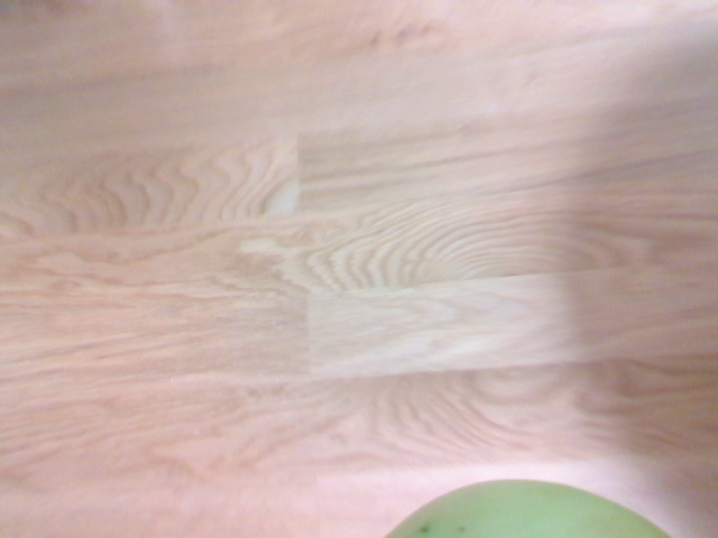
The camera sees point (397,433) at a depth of 37.4 cm.
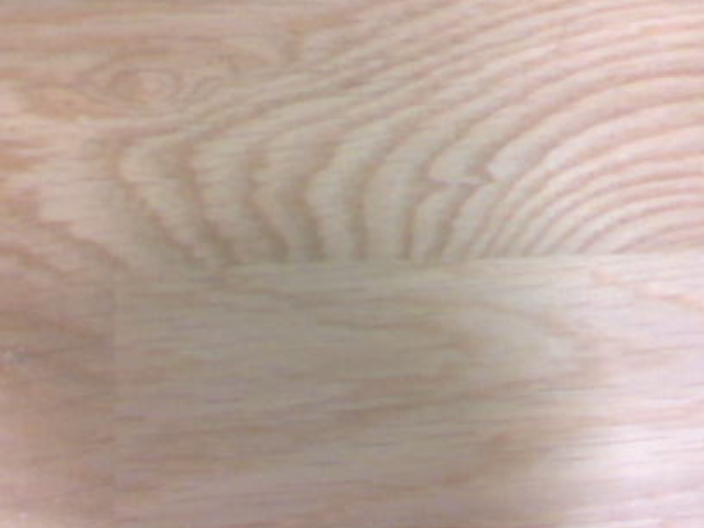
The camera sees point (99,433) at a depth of 19.3 cm.
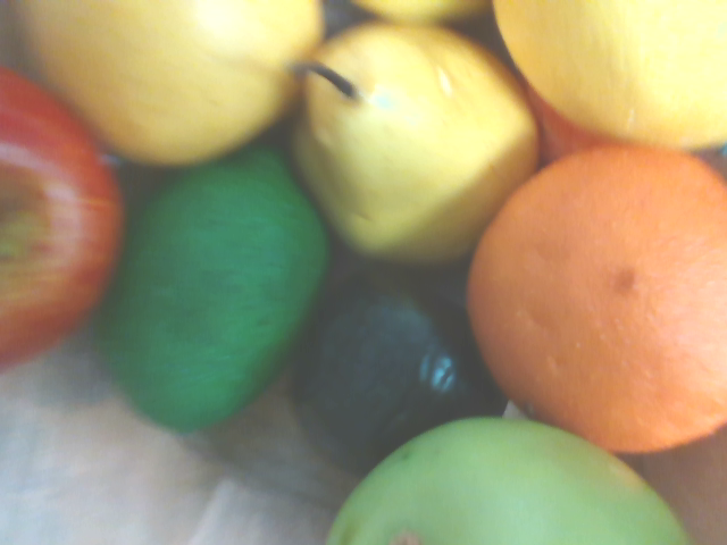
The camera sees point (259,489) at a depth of 27.8 cm.
